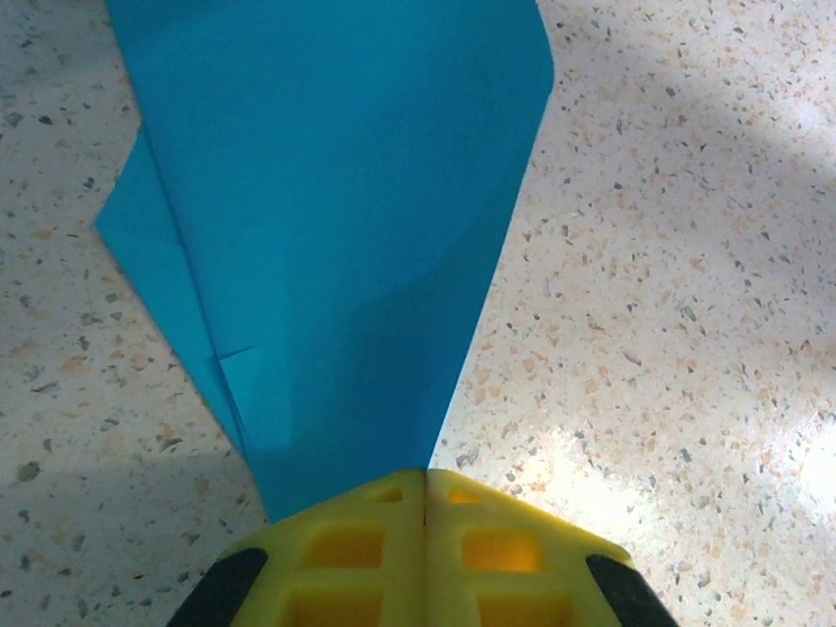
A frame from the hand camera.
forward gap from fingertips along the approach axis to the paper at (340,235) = 1.9 inches
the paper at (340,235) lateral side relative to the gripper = left
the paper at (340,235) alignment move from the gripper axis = 0.8 inches to the left and 1.3 inches up
